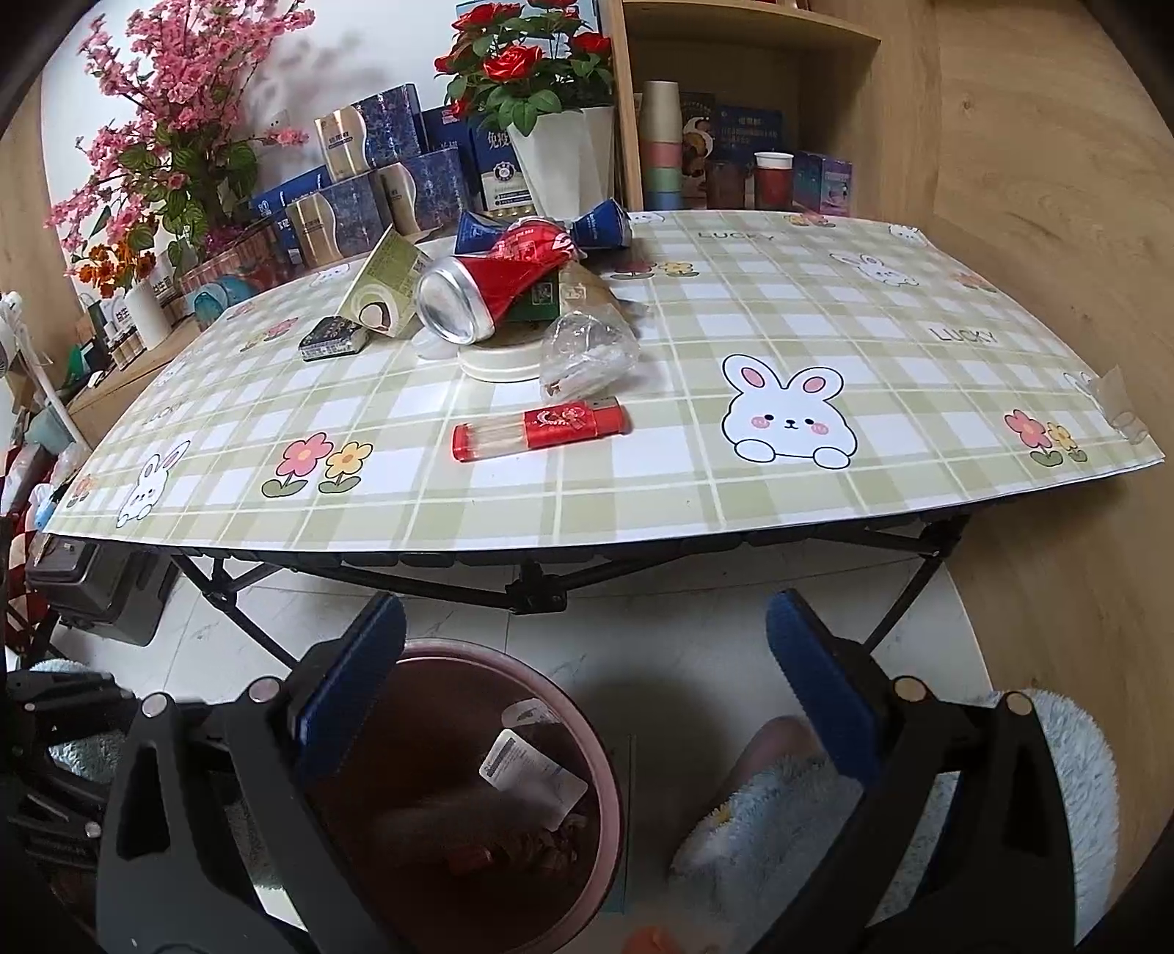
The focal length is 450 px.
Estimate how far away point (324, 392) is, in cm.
29.1
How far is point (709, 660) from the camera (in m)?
0.605
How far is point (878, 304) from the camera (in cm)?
31.4
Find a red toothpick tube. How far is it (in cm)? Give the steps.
Pixel: (572, 422)
Opposite edges: (451, 445), (624, 412)
Size in the image = sqrt((624 - 451)^2 + (445 - 412)^2) = 176 px
Physical size ≈ 8.6 cm
Distance = focal length * physical size / size in the image = 450 * 8.6 / 176 = 22.0 cm
